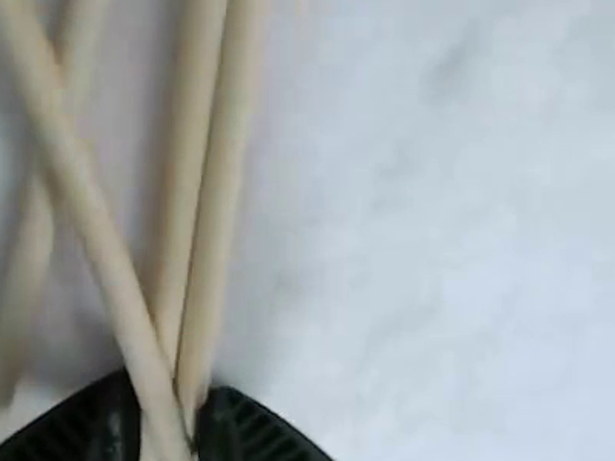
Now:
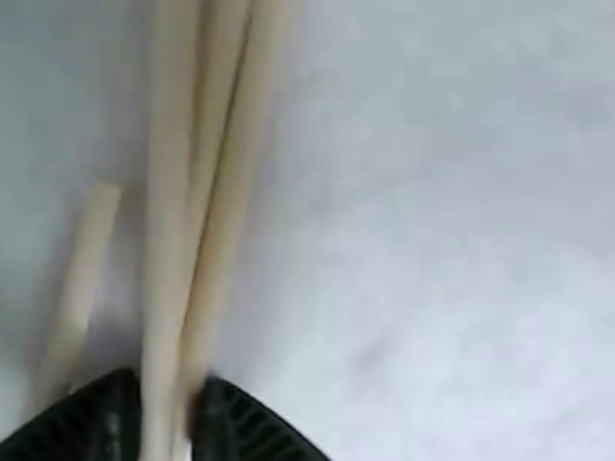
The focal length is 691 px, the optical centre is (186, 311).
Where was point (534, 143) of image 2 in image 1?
out of view
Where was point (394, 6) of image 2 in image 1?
out of view
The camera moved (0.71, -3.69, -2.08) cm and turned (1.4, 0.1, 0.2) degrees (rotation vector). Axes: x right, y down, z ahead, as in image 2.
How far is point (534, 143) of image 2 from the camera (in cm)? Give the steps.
Match in image 1: out of view, so can't triangulate
Depth by eye ≈ 12.0 cm
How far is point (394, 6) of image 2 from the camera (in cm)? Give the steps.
Match in image 1: out of view, so can't triangulate
Depth by eye ≈ 11.3 cm
